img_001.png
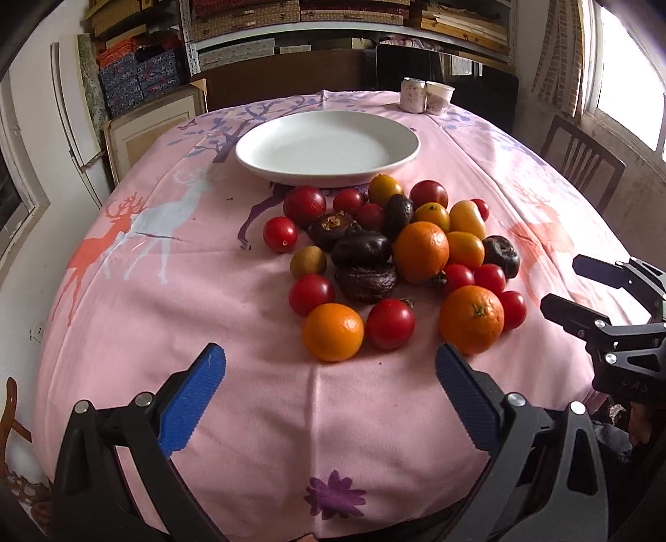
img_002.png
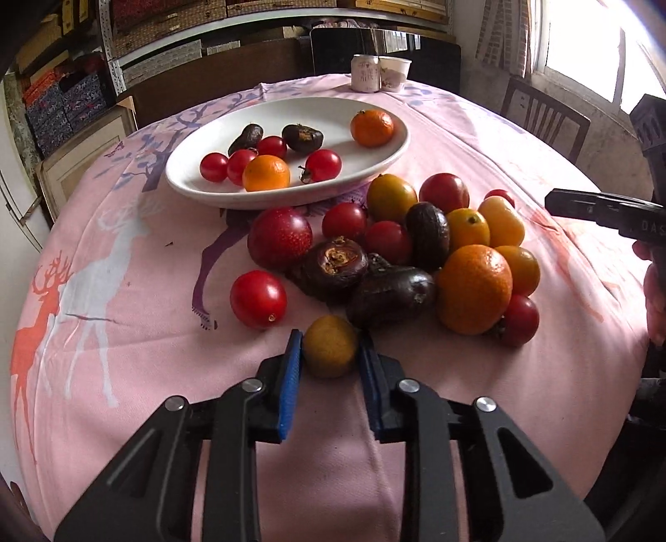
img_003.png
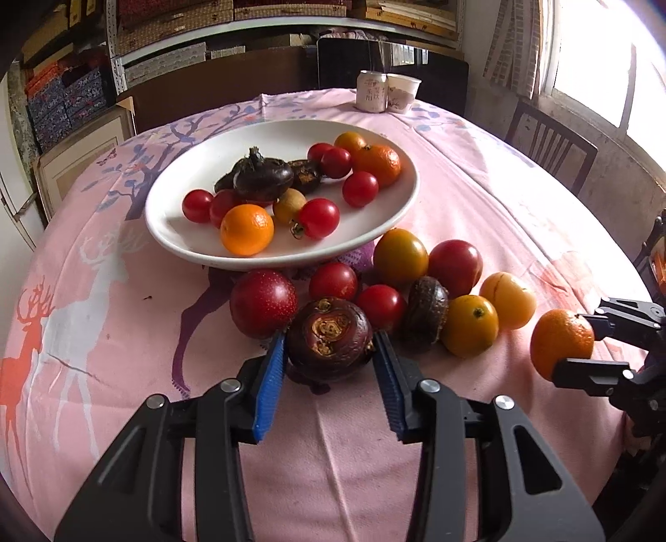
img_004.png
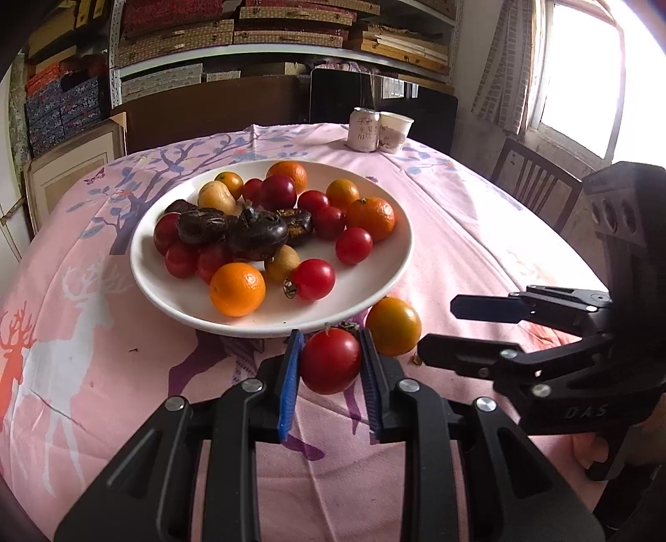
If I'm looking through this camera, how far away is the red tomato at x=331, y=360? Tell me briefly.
Somewhere near 0.101 m.
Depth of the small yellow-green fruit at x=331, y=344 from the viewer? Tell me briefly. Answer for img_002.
Somewhere near 0.108 m.
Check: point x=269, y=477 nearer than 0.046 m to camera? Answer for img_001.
no
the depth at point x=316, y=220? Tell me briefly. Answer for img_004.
The depth is 0.228 m.
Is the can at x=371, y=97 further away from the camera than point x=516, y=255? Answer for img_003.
yes
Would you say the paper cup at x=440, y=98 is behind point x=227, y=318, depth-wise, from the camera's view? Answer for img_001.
yes
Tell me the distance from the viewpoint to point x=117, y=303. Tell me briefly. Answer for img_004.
0.163 m or so.
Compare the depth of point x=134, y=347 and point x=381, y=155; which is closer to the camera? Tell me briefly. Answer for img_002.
Point x=134, y=347 is nearer.
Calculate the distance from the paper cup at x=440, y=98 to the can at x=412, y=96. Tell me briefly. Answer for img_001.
About 0.070 m apart.
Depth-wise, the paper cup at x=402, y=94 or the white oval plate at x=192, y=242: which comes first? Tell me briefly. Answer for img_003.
The white oval plate is closest.
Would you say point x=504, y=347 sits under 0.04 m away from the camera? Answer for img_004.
no
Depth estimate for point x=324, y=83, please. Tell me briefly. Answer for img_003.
Close to 0.937 m.
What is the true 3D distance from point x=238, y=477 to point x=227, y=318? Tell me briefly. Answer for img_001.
0.114 m or so.
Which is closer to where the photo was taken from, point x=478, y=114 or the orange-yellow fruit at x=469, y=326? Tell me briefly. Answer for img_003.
Pretty sure it's the orange-yellow fruit at x=469, y=326.
